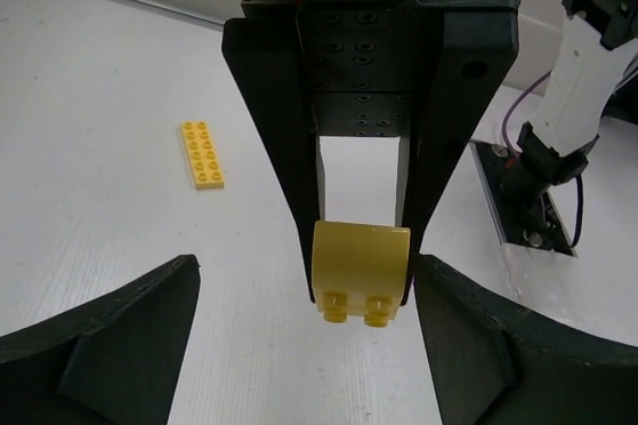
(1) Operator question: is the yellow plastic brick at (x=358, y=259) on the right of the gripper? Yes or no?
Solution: Yes.
